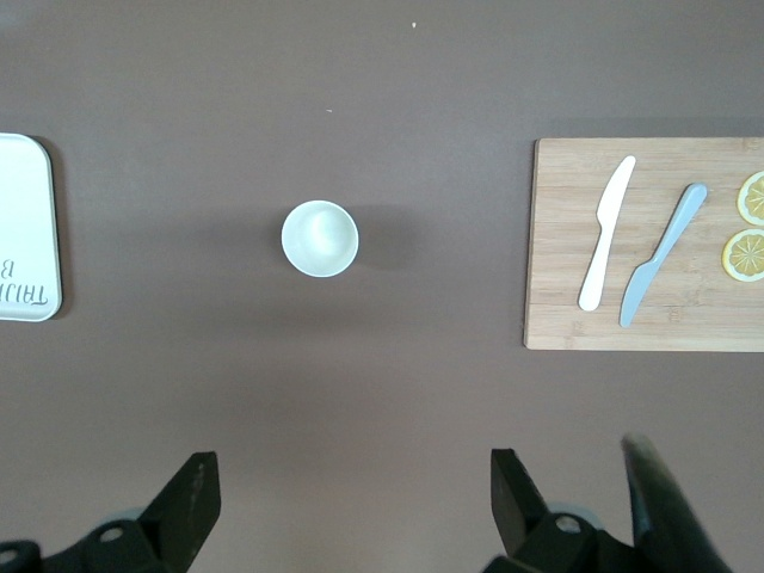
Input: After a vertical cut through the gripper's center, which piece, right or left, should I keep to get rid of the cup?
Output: Right
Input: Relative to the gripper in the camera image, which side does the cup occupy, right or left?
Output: Left
